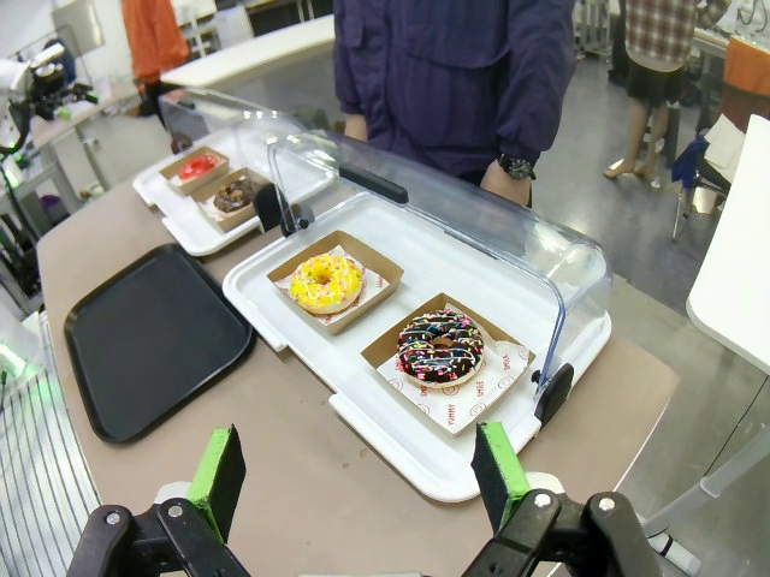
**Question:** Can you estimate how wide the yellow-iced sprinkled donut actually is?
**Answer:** 3.6 inches

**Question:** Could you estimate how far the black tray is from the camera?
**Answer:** 22.6 inches

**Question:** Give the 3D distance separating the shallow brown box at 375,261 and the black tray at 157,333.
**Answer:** 13.2 inches

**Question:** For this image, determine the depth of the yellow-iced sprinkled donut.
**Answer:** 22.0 inches

